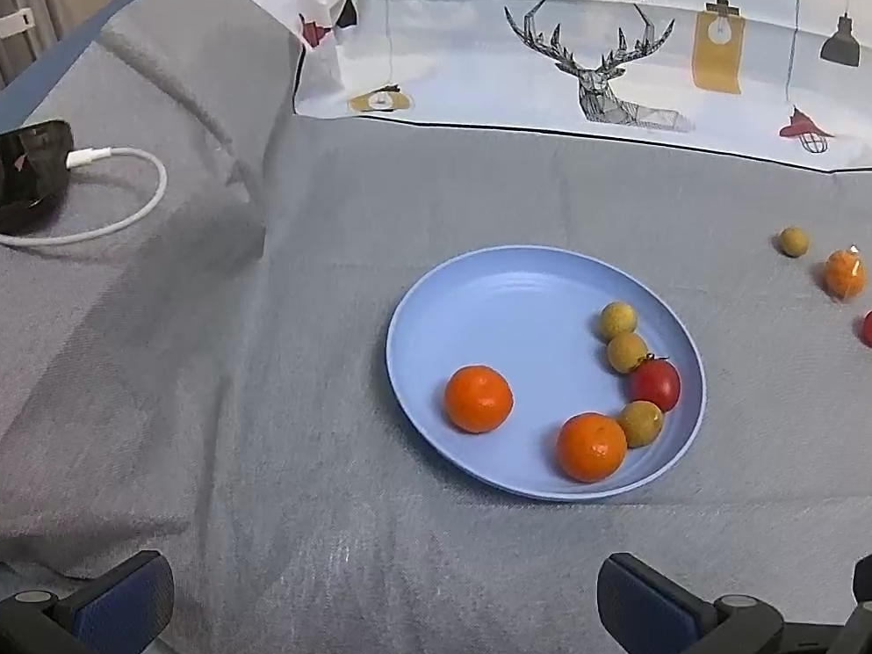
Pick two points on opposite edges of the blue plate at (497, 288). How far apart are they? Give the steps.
Physical size: about 19.6 cm
Edges: (386, 335), (704, 412)
Size in pixels = sqrt((704 - 386)^2 + (412 - 335)^2) = 327 px
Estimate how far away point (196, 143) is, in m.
0.361
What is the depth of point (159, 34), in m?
0.355
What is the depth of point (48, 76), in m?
0.337
